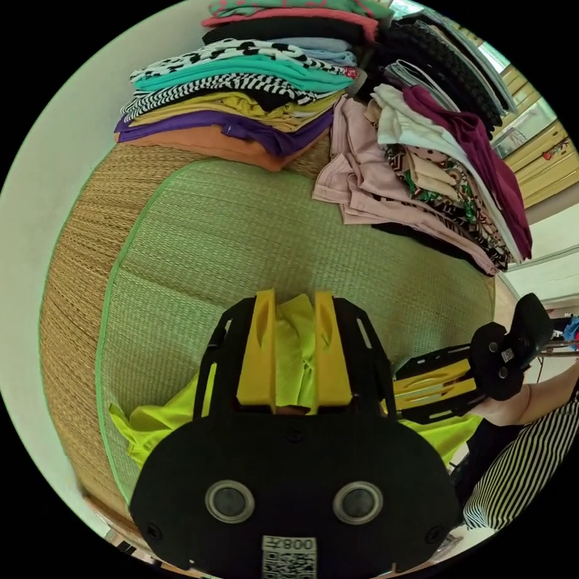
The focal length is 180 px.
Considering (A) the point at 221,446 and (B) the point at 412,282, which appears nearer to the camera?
(A) the point at 221,446

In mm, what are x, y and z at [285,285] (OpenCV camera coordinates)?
(-5, -5, 211)

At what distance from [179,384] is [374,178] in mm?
380

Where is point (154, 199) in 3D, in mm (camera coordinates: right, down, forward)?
(-211, -143, 212)

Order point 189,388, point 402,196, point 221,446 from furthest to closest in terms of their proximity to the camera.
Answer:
1. point 402,196
2. point 189,388
3. point 221,446

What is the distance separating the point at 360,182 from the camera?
213 mm

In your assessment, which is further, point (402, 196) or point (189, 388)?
point (402, 196)

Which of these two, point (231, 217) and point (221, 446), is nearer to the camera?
point (221, 446)

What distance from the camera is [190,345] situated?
0.187 meters

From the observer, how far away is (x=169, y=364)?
0.180 m

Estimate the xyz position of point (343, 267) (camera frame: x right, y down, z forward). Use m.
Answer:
(0.070, -0.029, 0.224)

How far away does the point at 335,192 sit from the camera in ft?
0.746

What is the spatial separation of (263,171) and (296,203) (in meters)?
0.078

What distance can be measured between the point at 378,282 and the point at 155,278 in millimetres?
300

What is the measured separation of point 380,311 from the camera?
0.722 feet

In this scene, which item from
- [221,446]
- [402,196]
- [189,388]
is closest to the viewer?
[221,446]

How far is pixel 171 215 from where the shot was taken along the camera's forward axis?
0.688 feet

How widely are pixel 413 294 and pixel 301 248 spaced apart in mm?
184

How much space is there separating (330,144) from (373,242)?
0.677ft

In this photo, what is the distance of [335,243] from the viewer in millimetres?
228

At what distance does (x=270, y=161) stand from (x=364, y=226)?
0.160 meters

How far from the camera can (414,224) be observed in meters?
0.220

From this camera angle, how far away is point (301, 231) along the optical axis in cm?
22.5
